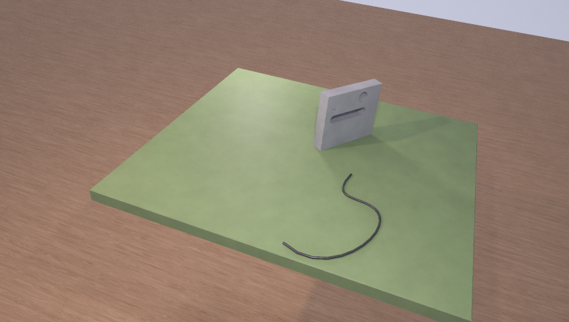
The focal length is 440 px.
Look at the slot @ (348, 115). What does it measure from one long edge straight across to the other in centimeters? 2.1
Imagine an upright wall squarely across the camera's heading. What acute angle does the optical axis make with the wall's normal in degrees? 36
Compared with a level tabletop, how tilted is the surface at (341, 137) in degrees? 90
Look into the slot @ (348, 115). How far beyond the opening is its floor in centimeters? 2.1
